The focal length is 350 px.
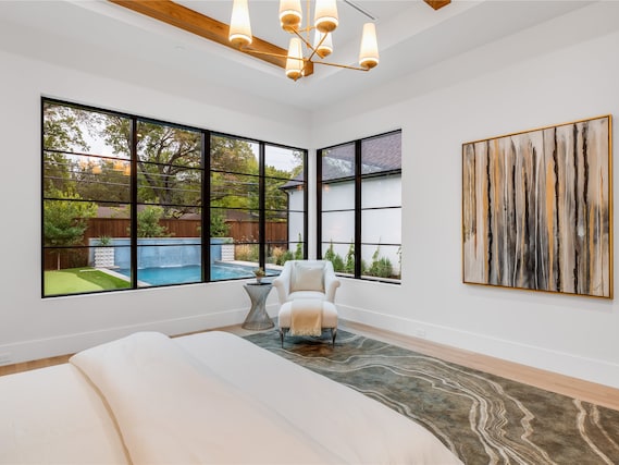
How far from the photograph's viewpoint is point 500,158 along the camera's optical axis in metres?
3.52

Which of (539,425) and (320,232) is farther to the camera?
(320,232)

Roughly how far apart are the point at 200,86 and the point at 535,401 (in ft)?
15.7

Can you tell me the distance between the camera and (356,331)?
4438 millimetres

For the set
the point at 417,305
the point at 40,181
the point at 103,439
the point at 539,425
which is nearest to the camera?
the point at 103,439

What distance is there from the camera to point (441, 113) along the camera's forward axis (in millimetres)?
4031

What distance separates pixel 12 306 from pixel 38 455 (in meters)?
2.98

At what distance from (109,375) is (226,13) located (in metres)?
3.46

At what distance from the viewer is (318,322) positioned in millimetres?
3779

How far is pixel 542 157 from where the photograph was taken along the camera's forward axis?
10.6ft

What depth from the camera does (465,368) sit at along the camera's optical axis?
3225 mm

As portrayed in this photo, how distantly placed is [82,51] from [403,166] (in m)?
3.77

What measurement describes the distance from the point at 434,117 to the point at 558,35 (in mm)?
1296

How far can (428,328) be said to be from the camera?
13.5 ft

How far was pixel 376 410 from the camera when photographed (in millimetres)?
1380

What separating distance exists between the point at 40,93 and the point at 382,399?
13.8ft

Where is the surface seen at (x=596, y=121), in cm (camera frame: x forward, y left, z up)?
(294, -242, 93)

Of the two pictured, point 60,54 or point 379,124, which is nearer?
point 60,54

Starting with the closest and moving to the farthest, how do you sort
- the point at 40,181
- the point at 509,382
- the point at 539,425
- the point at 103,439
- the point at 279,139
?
the point at 103,439
the point at 539,425
the point at 509,382
the point at 40,181
the point at 279,139

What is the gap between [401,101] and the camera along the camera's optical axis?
4408mm

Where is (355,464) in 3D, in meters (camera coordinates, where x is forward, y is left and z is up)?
(1.10, -0.14, -0.73)

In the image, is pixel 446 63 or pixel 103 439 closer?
pixel 103 439

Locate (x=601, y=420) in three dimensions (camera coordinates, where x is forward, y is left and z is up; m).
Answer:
(2.33, -1.95, -1.26)
